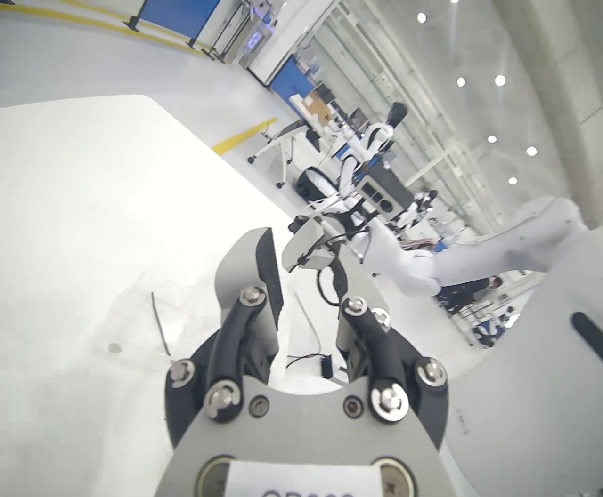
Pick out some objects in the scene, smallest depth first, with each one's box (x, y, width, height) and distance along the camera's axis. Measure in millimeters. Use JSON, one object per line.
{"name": "black power adapter", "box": [321, 355, 13, 24], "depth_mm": 1318}
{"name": "cardboard box", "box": [303, 91, 30, 36], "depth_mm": 2391}
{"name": "blue partition panel", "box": [139, 0, 81, 38], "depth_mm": 2949}
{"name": "blue partition panel", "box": [270, 56, 44, 59], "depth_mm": 5087}

